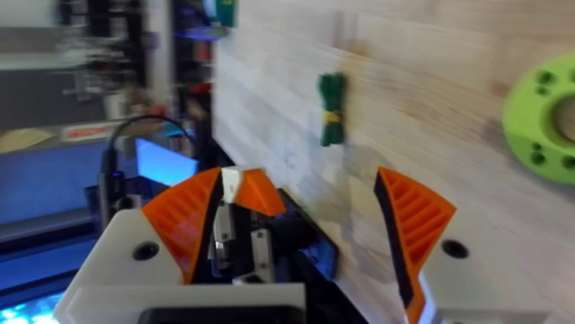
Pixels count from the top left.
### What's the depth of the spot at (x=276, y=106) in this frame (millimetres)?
About 629 mm

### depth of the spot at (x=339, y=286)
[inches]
About 21.3 in

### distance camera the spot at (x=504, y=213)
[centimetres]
About 28.9 cm

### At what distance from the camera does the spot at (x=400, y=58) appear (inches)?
About 14.2 in

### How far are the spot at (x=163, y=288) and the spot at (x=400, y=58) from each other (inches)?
About 13.4 in

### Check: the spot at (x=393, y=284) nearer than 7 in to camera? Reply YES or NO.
NO

